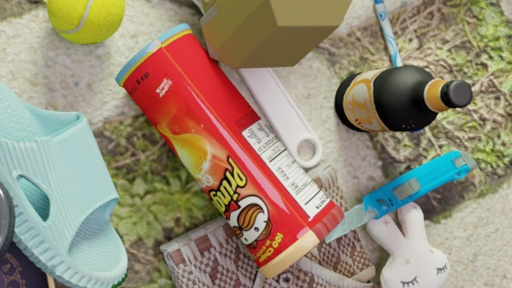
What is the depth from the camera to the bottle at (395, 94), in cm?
75.1
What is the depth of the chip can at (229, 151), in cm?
72.2
